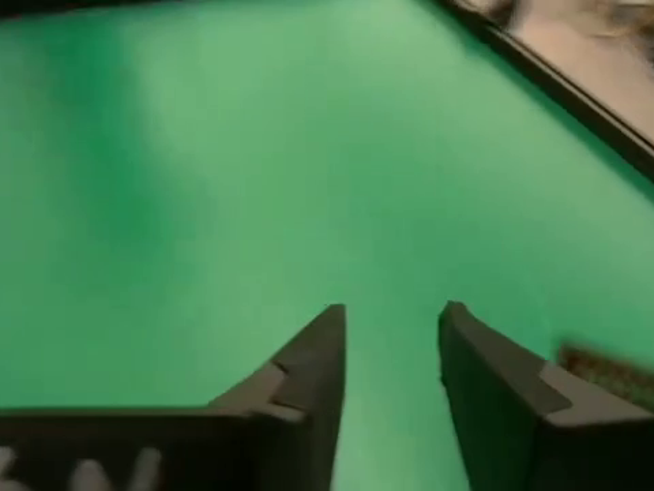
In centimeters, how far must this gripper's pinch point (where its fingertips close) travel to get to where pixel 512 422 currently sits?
4.5

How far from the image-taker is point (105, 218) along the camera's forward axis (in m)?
0.262

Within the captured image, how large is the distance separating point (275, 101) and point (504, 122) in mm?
196

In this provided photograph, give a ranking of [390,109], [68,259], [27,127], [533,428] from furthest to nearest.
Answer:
[390,109], [27,127], [68,259], [533,428]

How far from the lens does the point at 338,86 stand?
0.372 metres

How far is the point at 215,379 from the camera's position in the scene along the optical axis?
213mm

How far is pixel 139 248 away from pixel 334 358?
19.9 cm

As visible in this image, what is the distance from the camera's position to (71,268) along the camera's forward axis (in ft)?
0.791

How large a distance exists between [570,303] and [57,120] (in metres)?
0.354

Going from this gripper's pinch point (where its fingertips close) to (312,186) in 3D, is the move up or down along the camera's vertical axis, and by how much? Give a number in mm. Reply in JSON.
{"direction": "up", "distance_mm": 59}

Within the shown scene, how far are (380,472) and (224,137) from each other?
235 mm

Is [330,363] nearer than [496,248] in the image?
Yes

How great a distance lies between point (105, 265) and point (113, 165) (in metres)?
0.076

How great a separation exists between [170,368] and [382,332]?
10.8 cm

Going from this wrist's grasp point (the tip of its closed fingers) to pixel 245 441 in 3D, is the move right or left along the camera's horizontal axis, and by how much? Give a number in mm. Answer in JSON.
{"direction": "left", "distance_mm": 24}

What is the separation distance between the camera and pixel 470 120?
36.9cm

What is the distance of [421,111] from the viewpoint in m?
0.367

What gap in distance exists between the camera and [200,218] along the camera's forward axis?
270mm

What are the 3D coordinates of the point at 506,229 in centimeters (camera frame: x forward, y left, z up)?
(29.6, -12.4, 1.1)

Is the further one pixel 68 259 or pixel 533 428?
pixel 68 259

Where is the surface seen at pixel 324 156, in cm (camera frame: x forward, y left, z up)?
(31.9, 0.1, 6.4)

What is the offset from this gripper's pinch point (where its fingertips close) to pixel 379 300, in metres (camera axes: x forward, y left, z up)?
(0.142, -0.013, -0.013)

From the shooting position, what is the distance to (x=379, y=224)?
0.937ft

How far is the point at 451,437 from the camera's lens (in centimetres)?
20.8

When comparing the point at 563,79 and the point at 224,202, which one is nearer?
the point at 224,202

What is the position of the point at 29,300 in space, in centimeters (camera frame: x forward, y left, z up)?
(22.8, 14.9, -2.8)

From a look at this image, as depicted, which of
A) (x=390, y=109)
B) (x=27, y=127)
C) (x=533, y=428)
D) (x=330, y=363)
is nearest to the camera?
(x=533, y=428)
